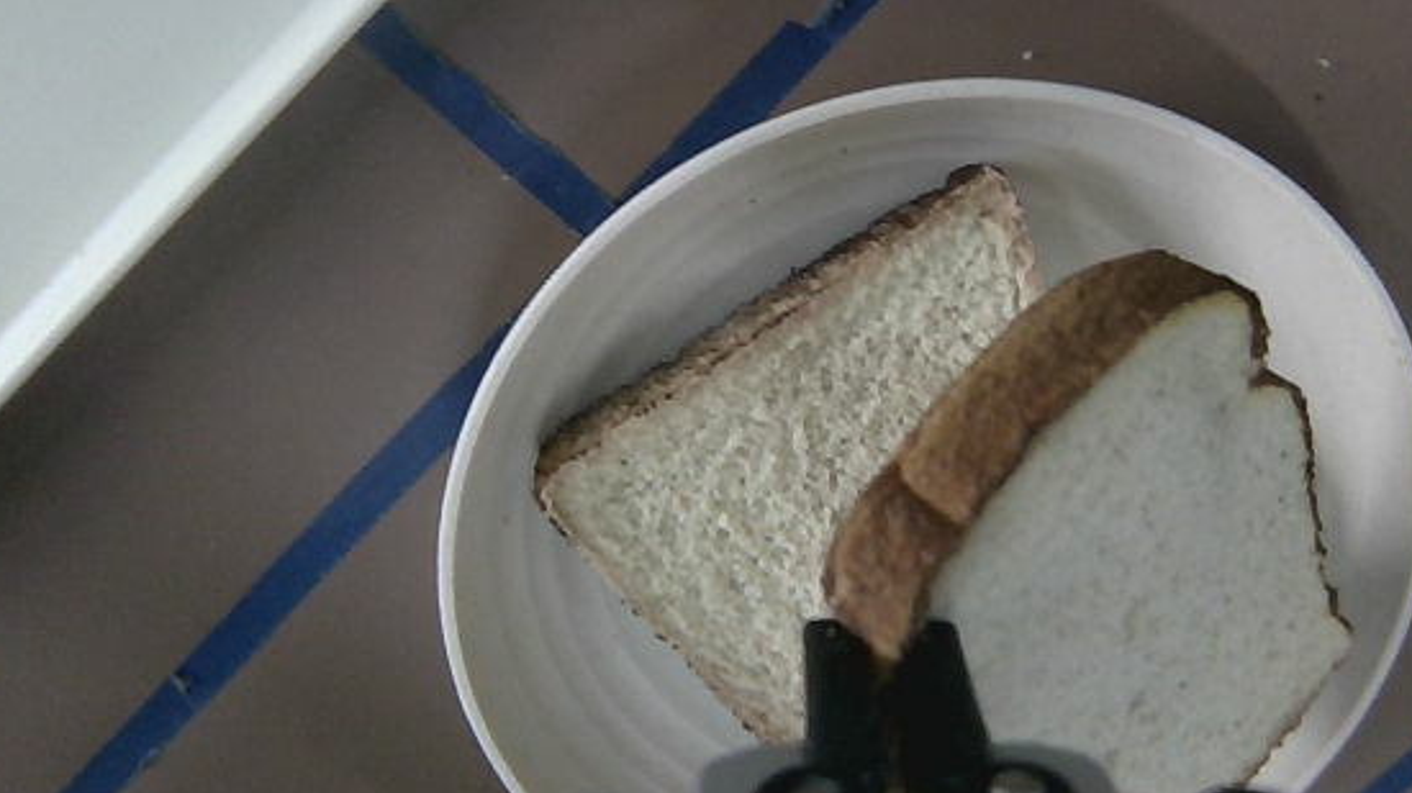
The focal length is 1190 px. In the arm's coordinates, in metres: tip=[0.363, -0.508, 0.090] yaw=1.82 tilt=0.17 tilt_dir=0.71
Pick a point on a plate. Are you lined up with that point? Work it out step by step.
Plate: pixel (584, 707)
Spot straight below the gripper: (822, 461)
Offset right in the image ≈ -0.051 m
Offset up in the image ≈ -0.057 m
Image right, in the arm's axes = (cos(yaw), sin(yaw)) = (cos(1.82), sin(1.82)) = (-0.247, 0.969)
Image up, in the arm's axes = (-sin(yaw), cos(yaw)) = (-0.969, -0.247)
Move = offset right × image right + offset up × image up = -0.051 × (-0.247, 0.969) + (-0.057) × (-0.969, -0.247) = (0.068, -0.035) m
New position = tip + move = (0.363, -0.508) + (0.068, -0.035) = (0.431, -0.543) m
Distance to move = √(0.068² + (-0.035)²) = 0.076 m
Lined up (within 0.02 m)? 0.076 ≥ 0.02, so no
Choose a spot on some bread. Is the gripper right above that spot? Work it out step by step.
Bread: pixel (702, 483)
Spot straight below the gripper: (822, 461)
Offset right in the image ≈ -0.024 m
Offset up in the image ≈ -0.003 m
Image right, in the arm's axes = (cos(yaw), sin(yaw)) = (cos(1.82), sin(1.82)) = (-0.247, 0.969)
Image up, in the arm's axes = (-sin(yaw), cos(yaw)) = (-0.969, -0.247)
Move = offset right × image right + offset up × image up = -0.024 × (-0.247, 0.969) + (-0.003) × (-0.969, -0.247) = (0.009, -0.023) m
New position = tip + move = (0.363, -0.508) + (0.009, -0.023) = (0.372, -0.531) m
Distance to move = √(0.009² + (-0.023)²) = 0.025 m
Lined up (within 0.02 m)? 0.025 ≥ 0.02, so no
